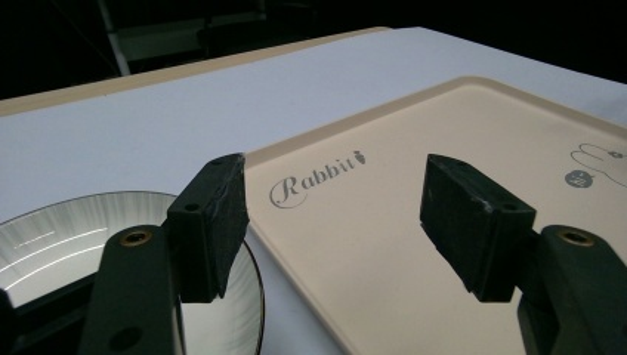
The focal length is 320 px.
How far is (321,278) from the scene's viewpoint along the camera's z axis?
19.3 centimetres

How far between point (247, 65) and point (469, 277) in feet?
1.42

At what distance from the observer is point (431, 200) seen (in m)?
0.10

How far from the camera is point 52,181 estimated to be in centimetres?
25.1

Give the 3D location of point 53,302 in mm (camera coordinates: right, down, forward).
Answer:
(-51, 24, 62)

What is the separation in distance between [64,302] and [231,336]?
118 mm

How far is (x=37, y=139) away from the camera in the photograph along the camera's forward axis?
29.3 cm

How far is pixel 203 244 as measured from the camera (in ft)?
0.24

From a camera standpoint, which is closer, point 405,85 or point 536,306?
point 536,306

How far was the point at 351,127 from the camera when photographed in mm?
327

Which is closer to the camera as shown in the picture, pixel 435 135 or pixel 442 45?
pixel 435 135

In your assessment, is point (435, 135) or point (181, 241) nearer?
point (181, 241)

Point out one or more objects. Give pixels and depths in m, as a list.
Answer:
- plate [67, 237]: 0.198 m

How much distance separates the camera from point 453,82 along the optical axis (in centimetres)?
40.4

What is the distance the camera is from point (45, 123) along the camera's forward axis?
12.35 inches

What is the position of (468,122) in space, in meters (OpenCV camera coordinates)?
(0.167, -0.060, 0.347)

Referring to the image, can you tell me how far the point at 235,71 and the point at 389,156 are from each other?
256mm

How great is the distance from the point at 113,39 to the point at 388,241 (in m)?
1.60
